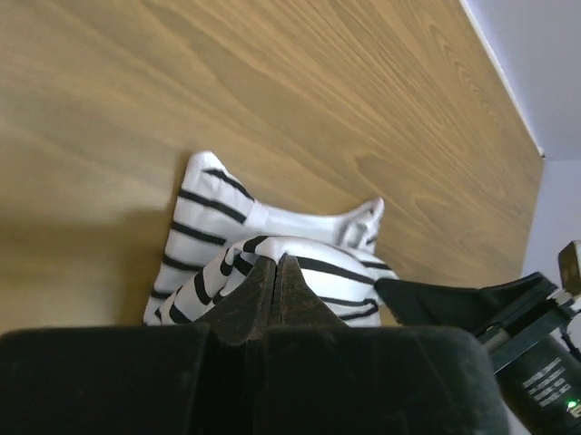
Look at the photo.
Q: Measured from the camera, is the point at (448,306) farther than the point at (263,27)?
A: yes
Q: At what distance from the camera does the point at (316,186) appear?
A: approx. 0.27 m
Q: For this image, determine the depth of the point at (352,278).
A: approx. 0.24 m
